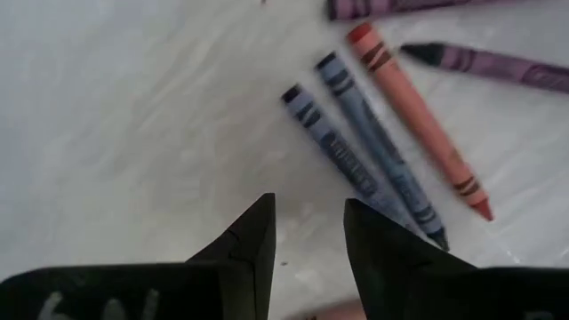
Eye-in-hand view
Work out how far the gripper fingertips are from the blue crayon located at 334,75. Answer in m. About 0.052 meters.
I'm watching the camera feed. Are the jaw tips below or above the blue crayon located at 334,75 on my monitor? Below.
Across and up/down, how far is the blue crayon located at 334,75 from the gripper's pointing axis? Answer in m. Right 0.008 meters and up 0.048 meters.
